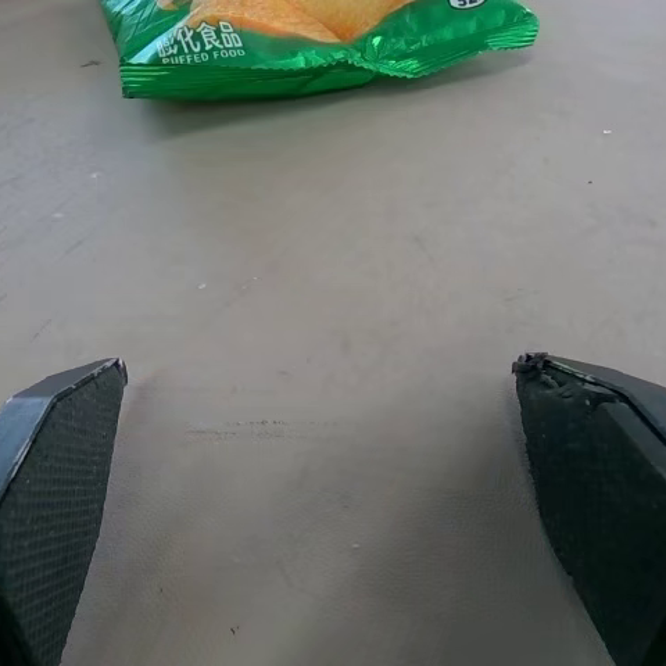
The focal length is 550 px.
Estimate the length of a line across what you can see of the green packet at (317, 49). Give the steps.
Actual span: about 12.7 cm
Edges: (118, 49), (486, 49)
Span in pixels = 486 - 118 = 368 px
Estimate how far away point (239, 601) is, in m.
0.086
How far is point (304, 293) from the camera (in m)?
0.127
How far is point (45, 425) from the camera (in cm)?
7.0
